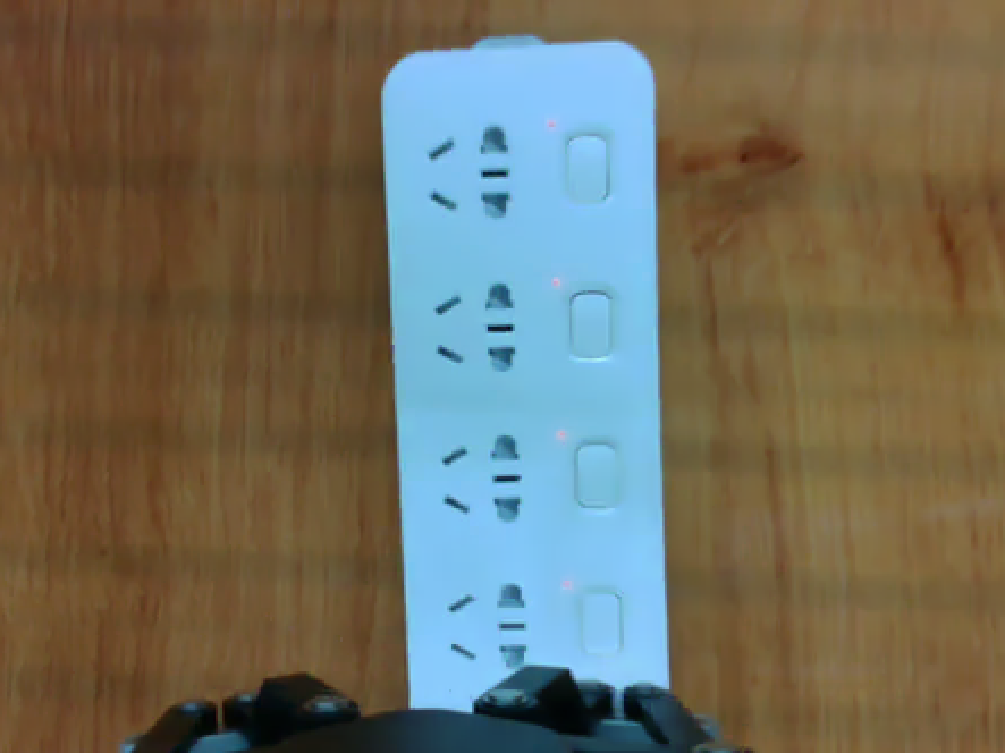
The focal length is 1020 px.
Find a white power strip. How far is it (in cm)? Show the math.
Pixel: (518, 123)
Endpoints: (396, 376), (657, 370)
Size in the image = √((657 − 396)² + (376 − 370)²) = 261 px
Actual size ≈ 7.2 cm
Distance = focal length × actual size ÷ size in the image = 1020 × 7.2 ÷ 261 = 28.1 cm
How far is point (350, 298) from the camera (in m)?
0.312
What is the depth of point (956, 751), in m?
0.312
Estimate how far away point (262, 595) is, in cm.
31.9
